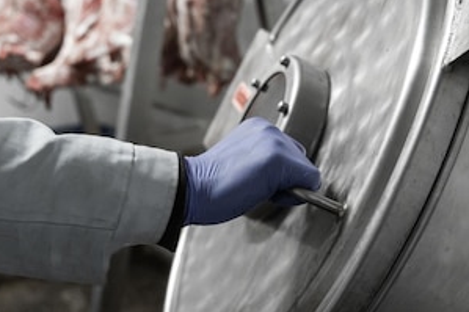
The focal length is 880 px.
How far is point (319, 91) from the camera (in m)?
0.944
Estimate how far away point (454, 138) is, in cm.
76.2
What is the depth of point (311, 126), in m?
0.933
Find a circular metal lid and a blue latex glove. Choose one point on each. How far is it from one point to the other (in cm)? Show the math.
Circular metal lid: pixel (359, 154), depth: about 84.4 cm
Blue latex glove: pixel (247, 173), depth: about 85.4 cm
Offset across the image: about 11.1 cm
Depth offset = 85.4 - 84.4 = 1.0 cm
Total distance = sqrt(offset across the image^2 + depth offset^2) = sqrt(11.1^2 + 1.0^2) = 11.1 cm
